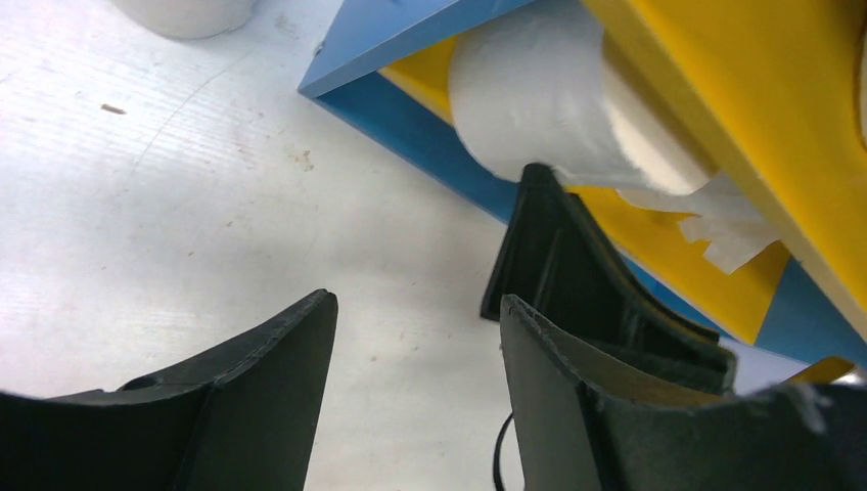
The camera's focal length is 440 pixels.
Knock the white paper towel roll @ (546, 106) into the plain white roll @ (185, 19): which way does the plain white roll @ (185, 19) go on camera, right or left?
a: left b: right
a: left
Is the plain white roll @ (185, 19) inside a full-height crop that spans from the image's left edge to the gripper?
a: yes b: no
a: yes
From the wrist camera's view, which side of the white paper towel roll @ (546, 106) faces away from the gripper: right or left?
a: right b: left
a: right
